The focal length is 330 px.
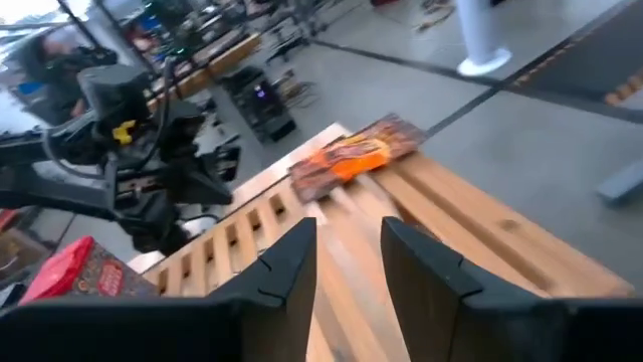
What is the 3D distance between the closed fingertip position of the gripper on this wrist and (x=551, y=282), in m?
0.116

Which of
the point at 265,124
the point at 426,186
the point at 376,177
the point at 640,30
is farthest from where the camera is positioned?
the point at 265,124

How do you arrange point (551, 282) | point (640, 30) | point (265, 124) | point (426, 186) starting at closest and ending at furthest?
1. point (551, 282)
2. point (426, 186)
3. point (640, 30)
4. point (265, 124)

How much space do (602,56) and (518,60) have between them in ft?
1.274

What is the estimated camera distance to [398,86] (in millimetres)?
2358

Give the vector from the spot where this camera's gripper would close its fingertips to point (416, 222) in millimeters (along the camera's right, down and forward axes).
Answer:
(55, 12, 112)

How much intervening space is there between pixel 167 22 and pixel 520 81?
1997mm

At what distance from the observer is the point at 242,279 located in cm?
6.5

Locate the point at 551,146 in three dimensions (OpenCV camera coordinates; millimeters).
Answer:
(967, -133, 1342)

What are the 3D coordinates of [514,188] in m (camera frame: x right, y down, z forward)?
(0.772, 0.041, 1.275)

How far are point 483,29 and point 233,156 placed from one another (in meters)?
1.927

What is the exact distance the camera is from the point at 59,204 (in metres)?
0.550

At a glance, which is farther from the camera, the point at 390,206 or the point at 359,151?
the point at 359,151

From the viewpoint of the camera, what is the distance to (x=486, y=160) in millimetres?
1452

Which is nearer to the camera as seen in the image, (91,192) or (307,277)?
(307,277)

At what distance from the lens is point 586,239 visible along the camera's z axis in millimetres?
1017

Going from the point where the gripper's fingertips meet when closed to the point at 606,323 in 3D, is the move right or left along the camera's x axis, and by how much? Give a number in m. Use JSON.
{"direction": "right", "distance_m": 0.019}

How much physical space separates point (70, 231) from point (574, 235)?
3.936 meters

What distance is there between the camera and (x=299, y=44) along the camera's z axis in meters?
4.572

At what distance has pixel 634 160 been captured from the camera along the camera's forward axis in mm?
1135

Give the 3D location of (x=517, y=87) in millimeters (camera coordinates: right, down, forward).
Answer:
(1055, -480, 1711)

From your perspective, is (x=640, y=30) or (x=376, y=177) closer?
(x=376, y=177)

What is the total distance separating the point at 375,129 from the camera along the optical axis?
329mm

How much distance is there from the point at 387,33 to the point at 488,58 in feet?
5.128

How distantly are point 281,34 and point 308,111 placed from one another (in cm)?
226.7

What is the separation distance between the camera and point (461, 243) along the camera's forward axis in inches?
7.53

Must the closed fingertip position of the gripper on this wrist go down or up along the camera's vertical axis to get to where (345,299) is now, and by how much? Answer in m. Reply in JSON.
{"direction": "down", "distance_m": 0.058}
